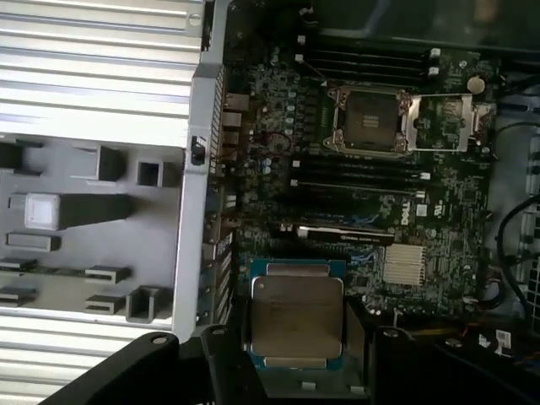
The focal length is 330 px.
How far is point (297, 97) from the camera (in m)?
0.374
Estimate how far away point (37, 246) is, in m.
0.389
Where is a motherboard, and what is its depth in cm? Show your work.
Position in the image: (359, 164)
Edges: (228, 167), (488, 188)
Size in pixels = √((488 - 228)² + (188 - 167)²) = 261 px
Actual size ≈ 29.7 cm
Depth = focal length · actual size / size in pixels = 330 · 29.7 / 261 = 37.6 cm
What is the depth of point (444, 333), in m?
0.343
